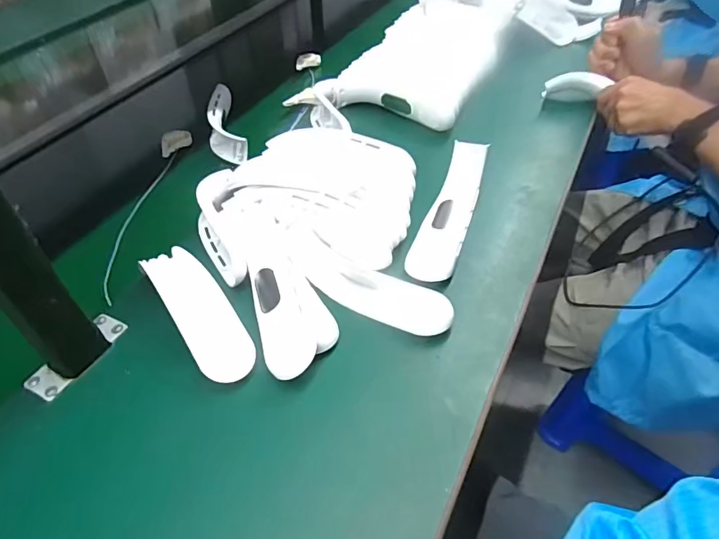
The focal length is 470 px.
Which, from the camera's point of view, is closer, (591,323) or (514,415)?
(591,323)

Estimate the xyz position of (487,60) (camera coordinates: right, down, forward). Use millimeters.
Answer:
(207, -344, 839)

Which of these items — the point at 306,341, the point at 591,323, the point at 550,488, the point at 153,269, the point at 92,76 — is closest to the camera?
the point at 306,341

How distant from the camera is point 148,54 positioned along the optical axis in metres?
2.126

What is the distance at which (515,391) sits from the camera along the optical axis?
1305 mm

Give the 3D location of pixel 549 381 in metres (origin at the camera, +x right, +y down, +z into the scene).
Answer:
(0.508, 0.309, 1.322)

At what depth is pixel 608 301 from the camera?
79.9 centimetres

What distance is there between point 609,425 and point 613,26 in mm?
782

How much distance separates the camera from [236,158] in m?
0.702

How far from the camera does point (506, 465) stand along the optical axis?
1.120 metres

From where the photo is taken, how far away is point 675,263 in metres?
0.772

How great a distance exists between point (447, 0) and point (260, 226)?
71.2 cm

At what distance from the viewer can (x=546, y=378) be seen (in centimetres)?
131.9

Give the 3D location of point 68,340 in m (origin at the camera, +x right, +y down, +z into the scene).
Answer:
(-0.258, 0.063, 0.393)

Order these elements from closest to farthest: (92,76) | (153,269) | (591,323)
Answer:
1. (153,269)
2. (591,323)
3. (92,76)

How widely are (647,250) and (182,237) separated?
73.5cm

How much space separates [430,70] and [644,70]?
1.015 ft

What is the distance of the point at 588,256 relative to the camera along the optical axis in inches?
38.19

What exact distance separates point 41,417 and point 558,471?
3.603ft

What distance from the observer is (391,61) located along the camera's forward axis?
839 mm

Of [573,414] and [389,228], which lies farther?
[573,414]

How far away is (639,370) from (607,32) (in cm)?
51.3

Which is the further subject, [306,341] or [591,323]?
[591,323]
